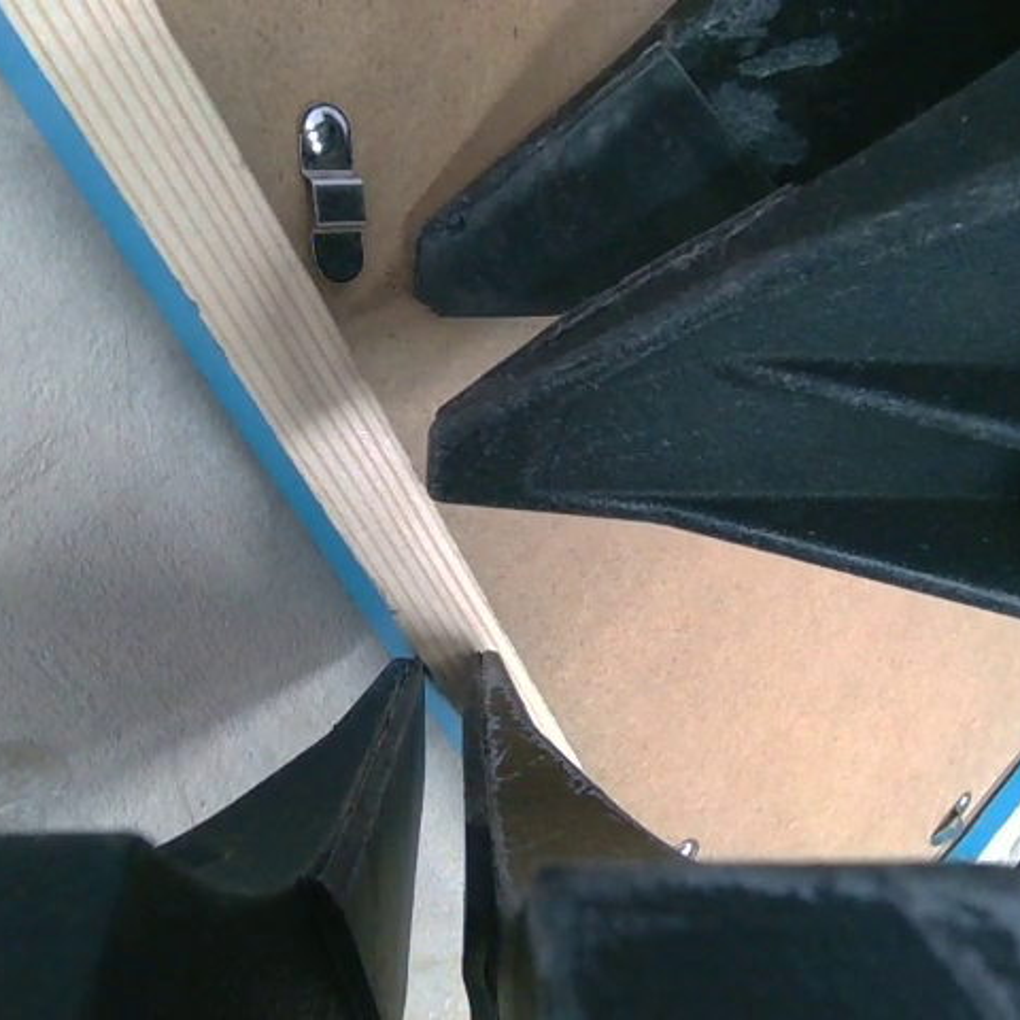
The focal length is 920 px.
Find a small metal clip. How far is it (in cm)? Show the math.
Location: (326, 143)
Opposite edges: (322, 104), (346, 281)
Apparent span = √((346 - 322)² + (281 - 104)²) = 179 px
Real span ≈ 2.3 cm
Depth = focal length · real span / apparent span = 920 · 2.3 / 179 = 11.8 cm
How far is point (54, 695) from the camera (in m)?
0.131
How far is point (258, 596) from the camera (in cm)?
14.5
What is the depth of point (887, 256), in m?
0.083
